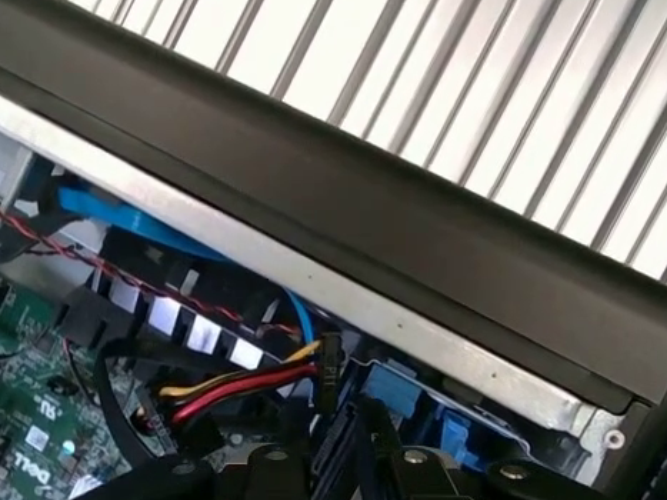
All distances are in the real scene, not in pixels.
Between the spot at pixel (206, 273) and the spot at pixel (593, 52), the distance is 25.5 cm.
From the lens, the spot at pixel (206, 273) is about 23.3 cm away.
The depth of the spot at pixel (187, 496) is 9.0 cm.
